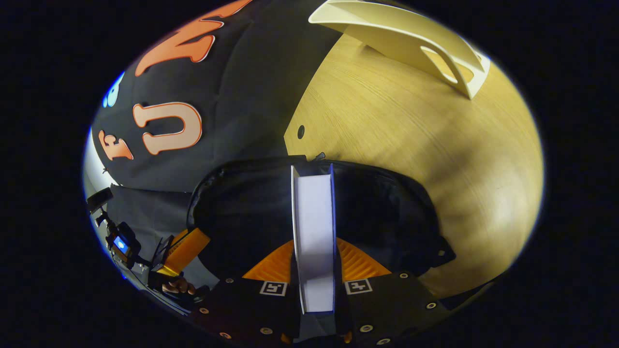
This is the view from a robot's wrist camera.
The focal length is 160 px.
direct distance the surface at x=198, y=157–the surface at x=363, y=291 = 809 millimetres.
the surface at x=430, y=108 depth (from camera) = 176 millimetres.
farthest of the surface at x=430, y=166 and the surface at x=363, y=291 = The surface at x=430, y=166.
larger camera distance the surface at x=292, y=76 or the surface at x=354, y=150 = The surface at x=292, y=76.
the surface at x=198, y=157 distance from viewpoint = 603 millimetres.
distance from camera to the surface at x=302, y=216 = 129 millimetres.
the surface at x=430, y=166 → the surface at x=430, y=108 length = 114 millimetres.
